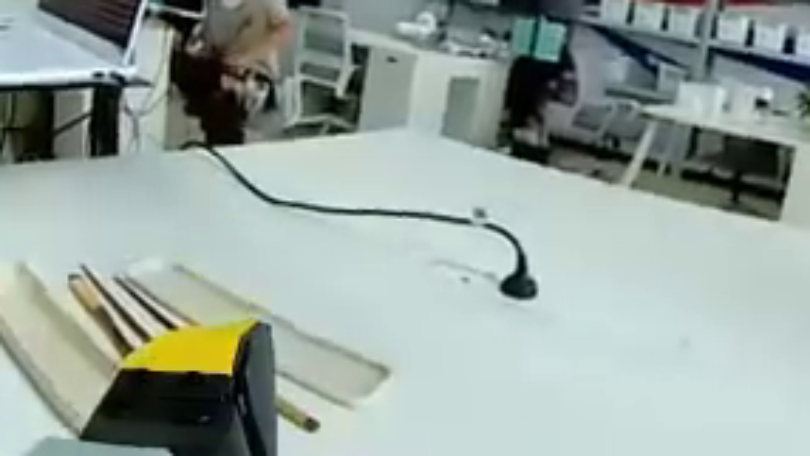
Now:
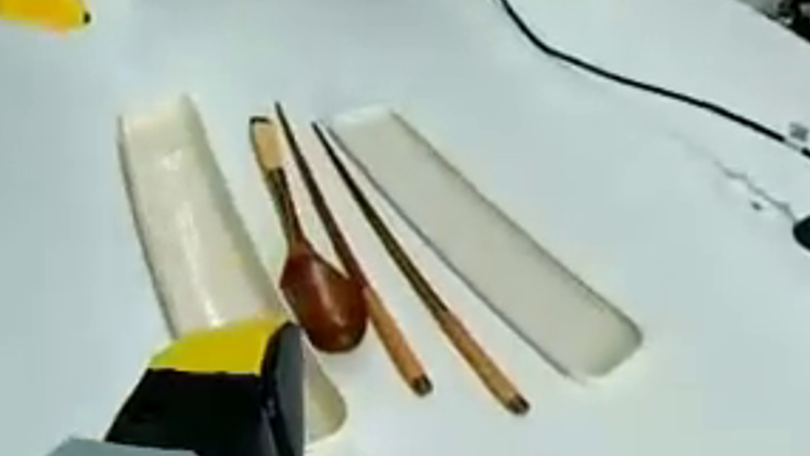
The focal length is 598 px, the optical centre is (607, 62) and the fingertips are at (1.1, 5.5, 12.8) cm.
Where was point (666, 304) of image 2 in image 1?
[405, 353]
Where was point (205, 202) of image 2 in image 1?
[55, 335]
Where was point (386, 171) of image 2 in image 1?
[177, 300]
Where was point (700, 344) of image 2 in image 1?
[438, 373]
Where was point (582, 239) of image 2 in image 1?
[329, 322]
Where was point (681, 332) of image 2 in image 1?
[423, 372]
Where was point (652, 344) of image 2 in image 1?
[398, 377]
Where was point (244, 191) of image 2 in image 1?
[83, 322]
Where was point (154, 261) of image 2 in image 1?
[31, 376]
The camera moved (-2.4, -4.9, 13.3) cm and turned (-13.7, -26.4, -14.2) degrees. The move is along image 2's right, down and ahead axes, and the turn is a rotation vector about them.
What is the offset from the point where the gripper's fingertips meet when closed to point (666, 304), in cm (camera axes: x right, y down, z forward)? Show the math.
In image 1: (405, 353)
Lens distortion: too large to triangulate
Depth by eye ≈ 32.9 cm
Right of the camera ≈ 3.5 cm
Down from the camera ≈ 14.2 cm
Offset = (right, down, depth) − fingertips = (3.5, 14.2, 32.9) − (1.1, 5.5, 12.8) = (2.4, 8.7, 20.1) cm
Between the fingers? no
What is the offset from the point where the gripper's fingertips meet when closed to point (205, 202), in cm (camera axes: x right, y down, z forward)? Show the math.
In image 1: (55, 335)
Lens distortion: too large to triangulate
Depth by eye ≈ 25.9 cm
Right of the camera ≈ -21.4 cm
Down from the camera ≈ 7.5 cm
Offset = (right, down, depth) − fingertips = (-21.4, 7.5, 25.9) − (1.1, 5.5, 12.8) = (-22.5, 2.0, 13.1) cm
Between the fingers? no
